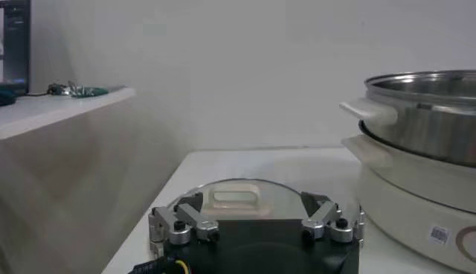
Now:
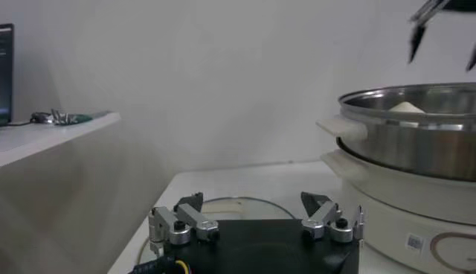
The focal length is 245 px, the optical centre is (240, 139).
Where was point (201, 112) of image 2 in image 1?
[216, 90]
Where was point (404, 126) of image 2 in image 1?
[438, 111]
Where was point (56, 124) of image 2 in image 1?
[73, 96]
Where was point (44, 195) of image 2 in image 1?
[60, 167]
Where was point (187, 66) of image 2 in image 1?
[204, 42]
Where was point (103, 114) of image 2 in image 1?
[119, 88]
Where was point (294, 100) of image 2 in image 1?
[313, 83]
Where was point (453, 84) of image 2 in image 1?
out of view
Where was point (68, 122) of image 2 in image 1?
[84, 94]
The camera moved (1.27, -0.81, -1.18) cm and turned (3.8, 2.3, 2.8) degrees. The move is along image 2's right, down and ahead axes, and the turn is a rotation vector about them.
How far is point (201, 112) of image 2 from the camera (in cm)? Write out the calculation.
Match in image 1: (216, 90)
Lens distortion: small
Corrected for the turn = (216, 90) rotated by (-3.8, -2.3, -2.8) degrees = (204, 108)
Disparity in y = 108 - 112 = -4 px, too small to triangulate
Estimated depth ≈ 70.5 cm
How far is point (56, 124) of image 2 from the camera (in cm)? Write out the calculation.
Match in image 1: (73, 96)
Lens distortion: small
Corrected for the turn = (73, 96) rotated by (-3.8, -2.3, -2.8) degrees = (58, 120)
Disparity in y = 120 - 124 = -4 px, too small to triangulate
Estimated depth ≈ 49.1 cm
